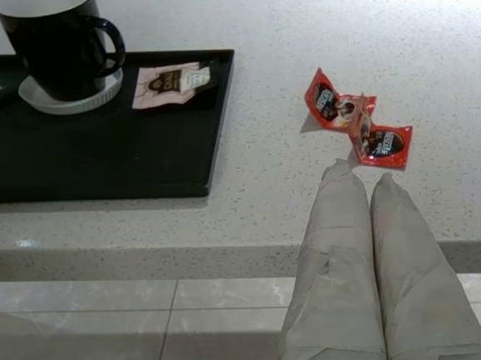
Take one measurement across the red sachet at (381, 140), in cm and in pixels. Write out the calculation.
Real size ≈ 5.7 cm
Endpoints: (349, 135), (409, 145)
Size in pixels = √((409 − 349)² + (145 − 135)²) = 61 px
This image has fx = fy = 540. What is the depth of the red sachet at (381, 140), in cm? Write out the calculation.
Depth = focal length × real size / size in pixels = 540 × 5.7 / 61 = 50.5 cm
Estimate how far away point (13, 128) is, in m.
0.513
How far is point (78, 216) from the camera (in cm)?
43.4
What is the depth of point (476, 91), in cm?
55.5
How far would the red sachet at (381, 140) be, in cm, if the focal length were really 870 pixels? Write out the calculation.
Depth = focal length × real size / size in pixels = 870 × 5.7 / 61 = 81.3 cm
